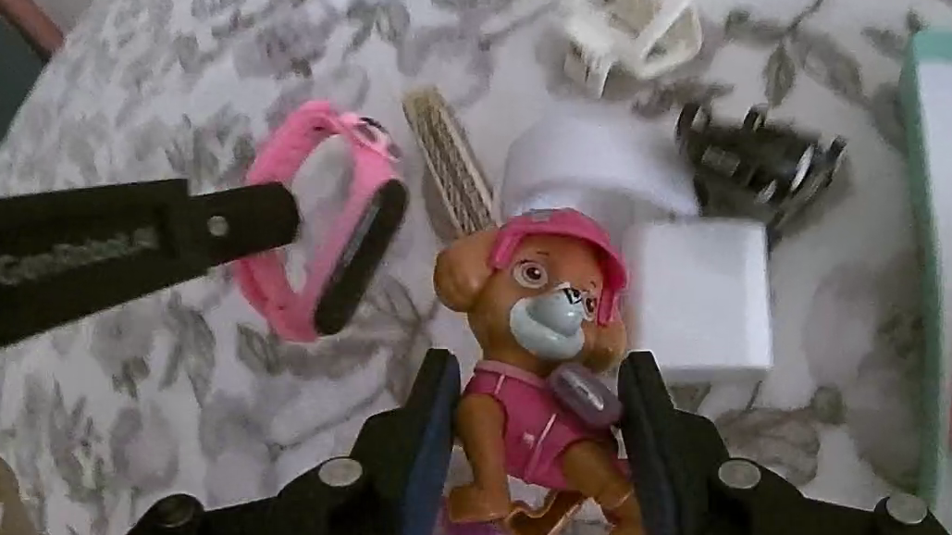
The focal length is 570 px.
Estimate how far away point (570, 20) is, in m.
0.21
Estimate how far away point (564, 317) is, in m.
0.11
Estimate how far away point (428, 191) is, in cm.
22.1
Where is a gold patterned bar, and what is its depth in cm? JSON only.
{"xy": [449, 166], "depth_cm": 19.9}
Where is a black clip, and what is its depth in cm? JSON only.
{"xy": [754, 156], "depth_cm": 12.2}
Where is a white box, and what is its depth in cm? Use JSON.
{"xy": [703, 304], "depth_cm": 14.3}
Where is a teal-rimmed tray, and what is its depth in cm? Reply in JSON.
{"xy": [925, 212], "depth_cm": 13.8}
